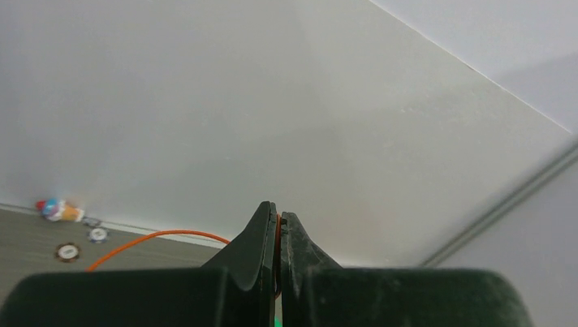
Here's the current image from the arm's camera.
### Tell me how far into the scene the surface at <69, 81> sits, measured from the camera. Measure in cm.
Its depth is about 51.5 cm.

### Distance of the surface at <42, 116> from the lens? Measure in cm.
Approximately 54.2 cm.

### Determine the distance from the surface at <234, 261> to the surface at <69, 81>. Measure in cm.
~55.1 cm

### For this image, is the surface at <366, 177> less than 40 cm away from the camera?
nope

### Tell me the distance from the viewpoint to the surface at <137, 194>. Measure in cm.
I'd estimate 67.8 cm.

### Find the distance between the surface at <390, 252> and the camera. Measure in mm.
983 mm from the camera.

